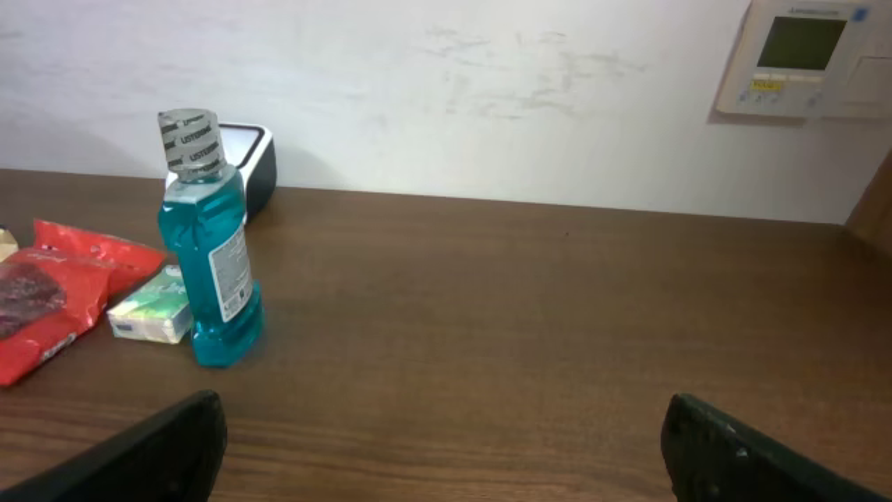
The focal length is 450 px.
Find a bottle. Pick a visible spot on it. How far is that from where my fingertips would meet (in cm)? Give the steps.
Where the fingertips would meet: at (440, 415), depth ≈ 9.5 cm
Bottle: at (202, 208), depth ≈ 27.1 cm
Ahead = object depth − fingertip depth = 27.1 − 9.5 = 17.6 cm
Right of the fingertips ≈ -14.4 cm
Down from the fingertips ≈ -5.9 cm
Straight-line distance = √(ahead² + right² + down²) = √(17.6² + (-14.4)² + (-5.9)²) = 23.5 cm
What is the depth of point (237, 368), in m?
0.33
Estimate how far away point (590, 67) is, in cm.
55.1
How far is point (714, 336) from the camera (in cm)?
39.9
